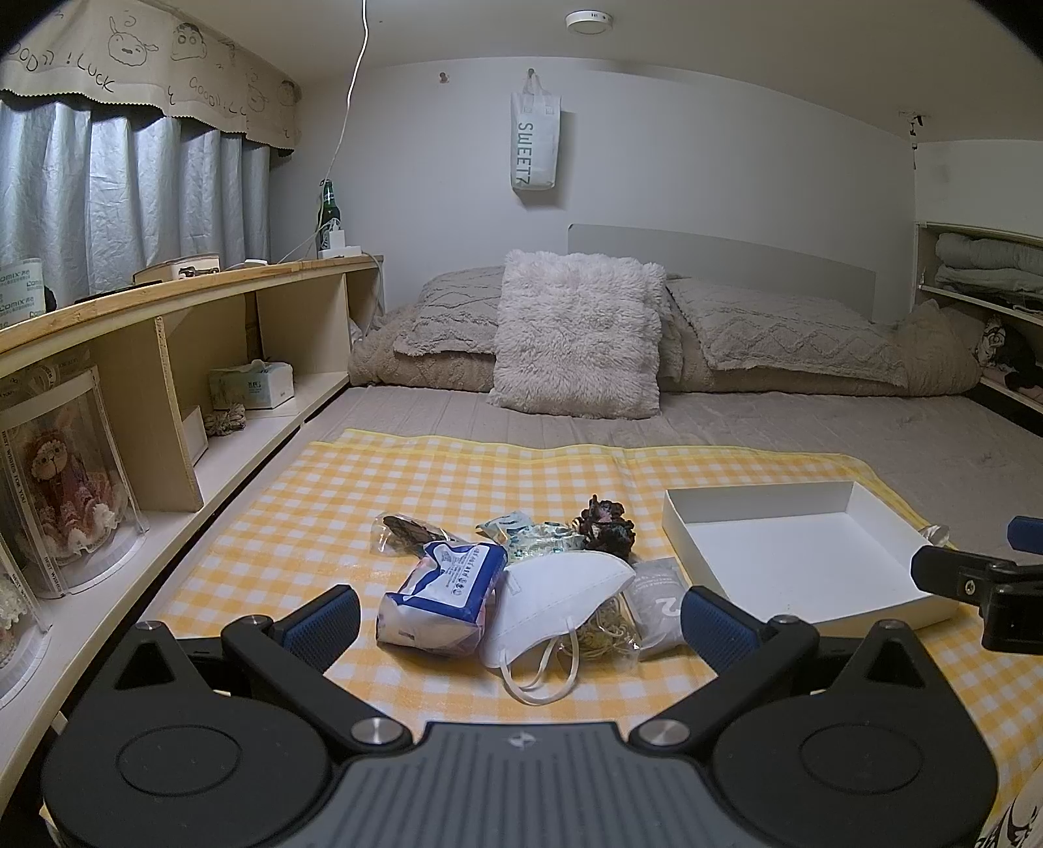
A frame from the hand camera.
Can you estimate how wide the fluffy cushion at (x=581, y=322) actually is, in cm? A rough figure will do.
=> 35 centimetres
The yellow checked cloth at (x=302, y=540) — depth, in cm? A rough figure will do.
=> 52 centimetres
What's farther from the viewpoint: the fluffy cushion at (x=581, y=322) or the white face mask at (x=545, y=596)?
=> The fluffy cushion
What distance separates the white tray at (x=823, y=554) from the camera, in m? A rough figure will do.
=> 0.52 metres
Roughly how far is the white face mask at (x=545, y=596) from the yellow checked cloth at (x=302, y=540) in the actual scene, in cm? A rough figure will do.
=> 29 centimetres
